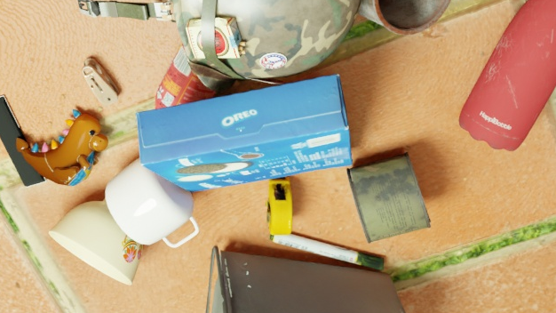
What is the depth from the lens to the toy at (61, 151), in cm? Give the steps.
Opposite edges: (23, 158), (100, 120)
Physical size parallel to the image plane ≈ 10.1 cm
Size in pixels = √((100 − 23)² + (158 − 120)²) = 86 px
Focal length ≈ 810 px
Depth = focal length × physical size ÷ size in pixels = 810 × 10.1 ÷ 86 = 95.1 cm
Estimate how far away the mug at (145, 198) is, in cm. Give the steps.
Opposite edges: (108, 183), (193, 237)
Physical size parallel to the image plane ≈ 11.8 cm
Size in pixels = √((193 − 108)² + (237 − 183)²) = 101 px
Depth = focal length × physical size ÷ size in pixels = 810 × 11.8 ÷ 101 = 94.6 cm
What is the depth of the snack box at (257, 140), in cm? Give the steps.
Opposite edges: (140, 155), (348, 119)
Physical size parallel to the image plane ≈ 22.1 cm
Size in pixels = √((348 − 140)² + (155 − 119)²) = 211 px
Depth = focal length × physical size ÷ size in pixels = 810 × 22.1 ÷ 211 = 84.8 cm
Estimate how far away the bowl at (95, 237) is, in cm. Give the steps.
Opposite edges: (53, 227), (132, 283)
Physical size parallel to the image plane ≈ 11.7 cm
Size in pixels = √((132 − 53)² + (283 − 227)²) = 97 px
Depth = focal length × physical size ÷ size in pixels = 810 × 11.7 ÷ 97 = 97.7 cm
